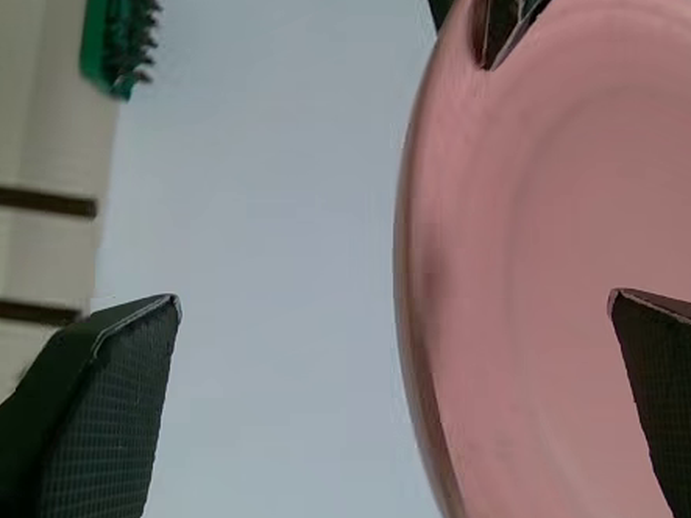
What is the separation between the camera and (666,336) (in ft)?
0.285

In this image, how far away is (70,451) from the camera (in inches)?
2.42

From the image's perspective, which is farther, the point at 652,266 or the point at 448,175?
the point at 652,266

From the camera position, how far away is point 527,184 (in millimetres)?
146

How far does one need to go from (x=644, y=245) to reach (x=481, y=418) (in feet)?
0.248

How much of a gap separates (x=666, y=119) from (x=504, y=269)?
0.267 feet

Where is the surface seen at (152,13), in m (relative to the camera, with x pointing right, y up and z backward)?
(-0.179, 0.228, -0.569)

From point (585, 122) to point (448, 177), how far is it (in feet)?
0.197

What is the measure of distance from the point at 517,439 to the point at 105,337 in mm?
90

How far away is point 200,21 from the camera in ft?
1.887

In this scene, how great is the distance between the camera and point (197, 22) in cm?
57.5

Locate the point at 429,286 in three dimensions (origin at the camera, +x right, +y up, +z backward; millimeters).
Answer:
(15, -5, -112)

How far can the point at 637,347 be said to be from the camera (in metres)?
0.095

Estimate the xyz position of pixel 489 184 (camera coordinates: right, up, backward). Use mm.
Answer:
(31, 16, -134)

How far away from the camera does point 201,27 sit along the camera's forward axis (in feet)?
1.889

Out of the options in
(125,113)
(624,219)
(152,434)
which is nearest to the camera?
(152,434)

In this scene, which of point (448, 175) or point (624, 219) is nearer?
point (448, 175)

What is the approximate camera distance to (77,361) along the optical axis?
6.8 centimetres

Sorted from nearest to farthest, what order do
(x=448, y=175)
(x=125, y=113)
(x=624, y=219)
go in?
(x=448, y=175), (x=624, y=219), (x=125, y=113)

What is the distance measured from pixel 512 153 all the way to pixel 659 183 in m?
0.059

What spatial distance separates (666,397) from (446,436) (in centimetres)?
3.6

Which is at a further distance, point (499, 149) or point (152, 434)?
point (499, 149)

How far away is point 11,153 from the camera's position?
1.193ft
